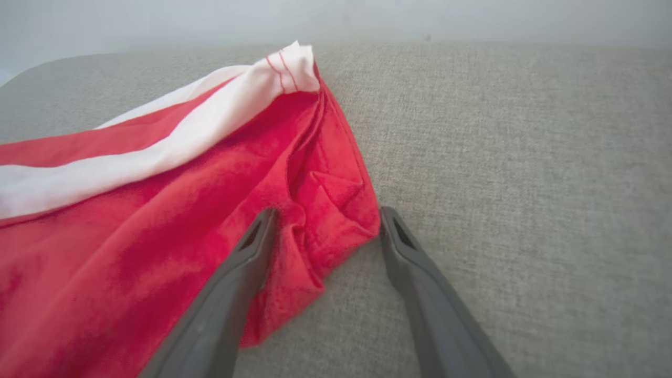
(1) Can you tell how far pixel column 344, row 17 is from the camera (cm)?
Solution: 28.5 centimetres
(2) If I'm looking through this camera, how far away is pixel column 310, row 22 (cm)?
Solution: 30.3 centimetres
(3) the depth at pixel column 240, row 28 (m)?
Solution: 0.338 metres
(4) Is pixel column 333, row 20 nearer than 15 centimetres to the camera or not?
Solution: No
